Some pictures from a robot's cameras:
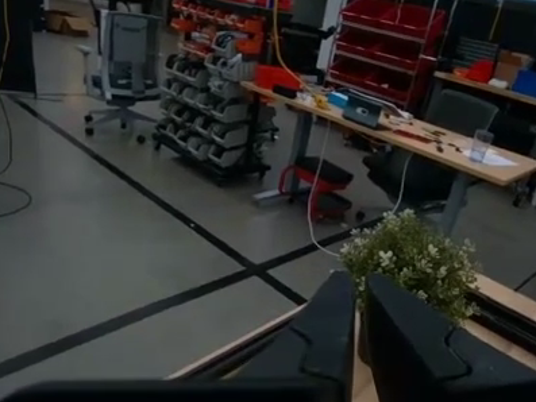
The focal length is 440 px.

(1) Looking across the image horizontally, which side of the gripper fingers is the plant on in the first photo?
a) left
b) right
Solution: b
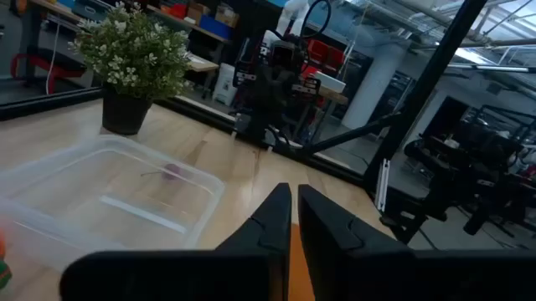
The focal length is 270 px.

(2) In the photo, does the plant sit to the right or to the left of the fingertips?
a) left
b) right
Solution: a
